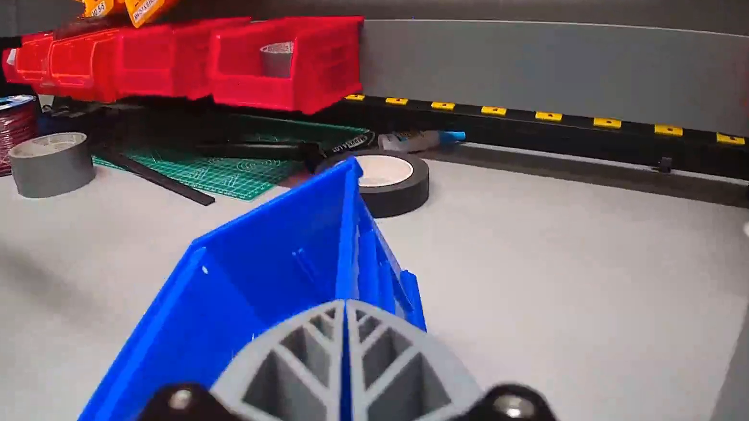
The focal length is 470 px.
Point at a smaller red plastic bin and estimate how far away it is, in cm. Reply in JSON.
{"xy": [321, 78], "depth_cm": 44.4}
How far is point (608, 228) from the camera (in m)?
0.38
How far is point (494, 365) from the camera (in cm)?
25.0
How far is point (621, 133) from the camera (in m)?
0.50
